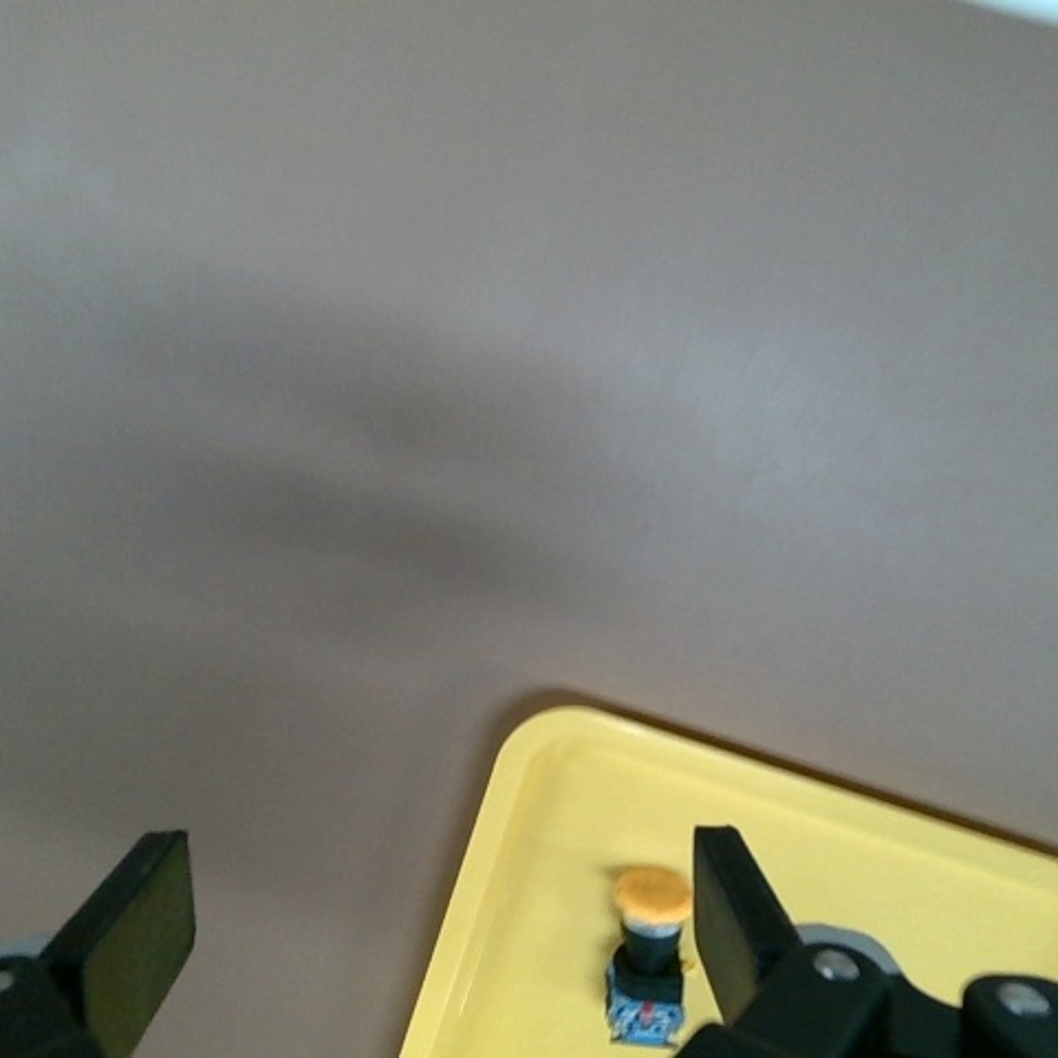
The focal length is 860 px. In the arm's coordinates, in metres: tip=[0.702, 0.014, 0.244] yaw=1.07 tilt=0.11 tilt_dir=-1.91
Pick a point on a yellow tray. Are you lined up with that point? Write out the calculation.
Yellow tray: pixel (594, 794)
Where the gripper would land: (525, 589)
Gap right in the image: about 0.032 m
Gap up in the image: about -0.103 m
Image right, in the arm's axes = (cos(yaw), sin(yaw)) = (cos(1.07), sin(1.07)) = (0.480, 0.877)
Image up, in the arm's axes = (-sin(yaw), cos(yaw)) = (-0.877, 0.480)
Move = gap right * image right + gap up * image up = 0.032 * (0.480, 0.877) + (-0.103) * (-0.877, 0.480) = (0.106, -0.021) m
New position = tip + move = (0.702, 0.014) + (0.106, -0.021) = (0.808, -0.007) m
Distance to move = sqrt(0.106^2 + (-0.021)^2) = 0.108 m
Lined up (within 0.02 m)? 0.108 >= 0.02, so no
